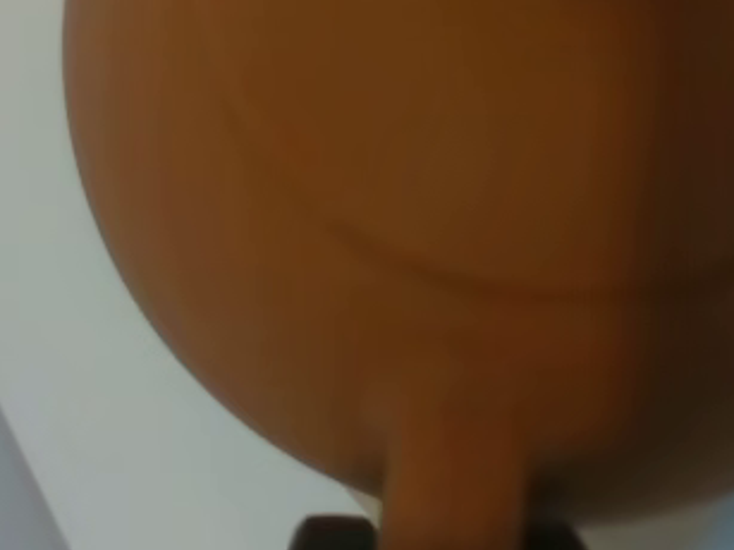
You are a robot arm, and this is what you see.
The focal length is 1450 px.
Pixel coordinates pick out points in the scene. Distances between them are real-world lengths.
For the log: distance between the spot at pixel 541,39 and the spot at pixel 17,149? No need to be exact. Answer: 0.28m
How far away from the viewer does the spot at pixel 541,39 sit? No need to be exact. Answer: 0.10m
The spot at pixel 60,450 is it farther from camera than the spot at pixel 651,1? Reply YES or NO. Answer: YES
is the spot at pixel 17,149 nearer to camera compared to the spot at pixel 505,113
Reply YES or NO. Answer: NO
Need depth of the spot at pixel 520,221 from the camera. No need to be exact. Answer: 0.10m
